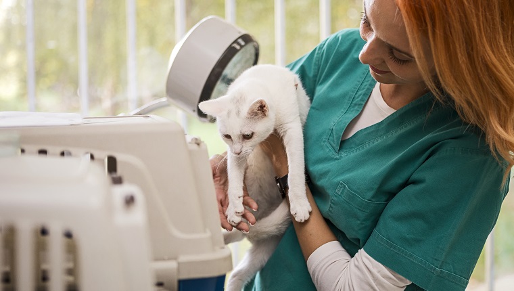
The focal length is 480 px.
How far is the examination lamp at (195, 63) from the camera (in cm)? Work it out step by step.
Opposite edges: (216, 16), (143, 114)
Actual size ≈ 29.1 cm
Size in the image = √((216 − 143)² + (114 − 16)²) = 122 px
Depth = focal length × actual size / size in the image = 480 × 29.1 / 122 = 114.5 cm
